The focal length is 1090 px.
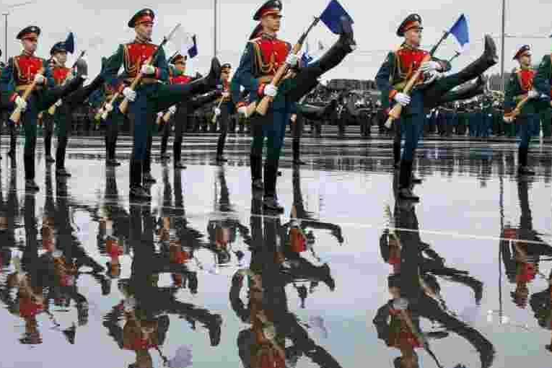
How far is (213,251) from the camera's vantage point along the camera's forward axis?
837 centimetres

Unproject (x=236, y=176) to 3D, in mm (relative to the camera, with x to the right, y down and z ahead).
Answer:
(-631, -120, 17334)

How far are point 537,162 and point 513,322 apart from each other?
16.8 metres

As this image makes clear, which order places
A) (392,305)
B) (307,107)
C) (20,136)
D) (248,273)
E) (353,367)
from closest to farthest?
(353,367) < (392,305) < (248,273) < (307,107) < (20,136)

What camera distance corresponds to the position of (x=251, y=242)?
8931mm

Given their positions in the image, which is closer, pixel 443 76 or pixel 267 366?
pixel 267 366

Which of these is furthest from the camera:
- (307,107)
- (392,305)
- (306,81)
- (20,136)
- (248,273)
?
(20,136)

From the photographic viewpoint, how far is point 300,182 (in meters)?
16.0

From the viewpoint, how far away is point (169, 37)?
44.9 ft

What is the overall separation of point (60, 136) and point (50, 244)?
993 centimetres

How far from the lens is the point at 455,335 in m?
5.35

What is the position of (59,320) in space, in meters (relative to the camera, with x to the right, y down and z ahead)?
(-1.13, 0.72, 5.71)

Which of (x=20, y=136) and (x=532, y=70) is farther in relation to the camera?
(x=20, y=136)

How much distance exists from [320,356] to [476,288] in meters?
2.00

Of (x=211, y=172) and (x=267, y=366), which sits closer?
(x=267, y=366)

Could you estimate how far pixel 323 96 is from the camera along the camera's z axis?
4759 centimetres

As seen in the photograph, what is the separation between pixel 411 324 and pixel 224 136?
1711cm

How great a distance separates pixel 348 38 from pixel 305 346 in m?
5.93

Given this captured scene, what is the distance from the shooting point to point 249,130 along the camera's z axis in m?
58.0

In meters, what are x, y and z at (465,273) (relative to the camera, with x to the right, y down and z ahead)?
(1.26, 0.60, 7.27)

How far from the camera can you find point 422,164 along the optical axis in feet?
68.9

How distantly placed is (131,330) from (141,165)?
8.09 metres

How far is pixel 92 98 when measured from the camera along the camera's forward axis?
29.8m
